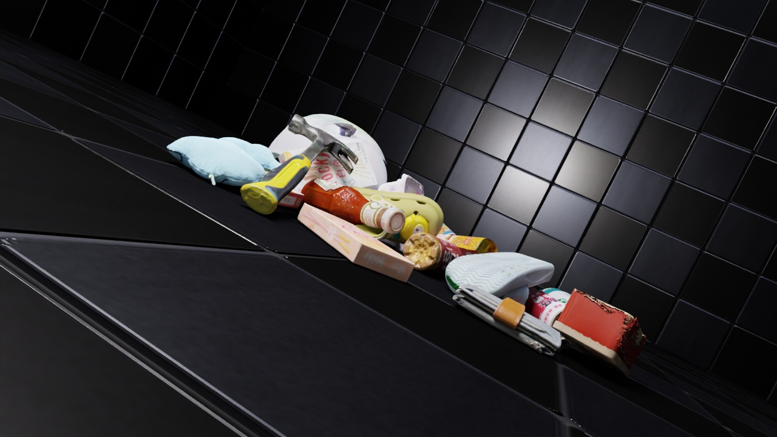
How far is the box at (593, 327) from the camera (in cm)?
74.9
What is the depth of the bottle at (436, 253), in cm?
90.7
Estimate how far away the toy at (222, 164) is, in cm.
73.7
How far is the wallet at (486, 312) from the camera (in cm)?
67.0
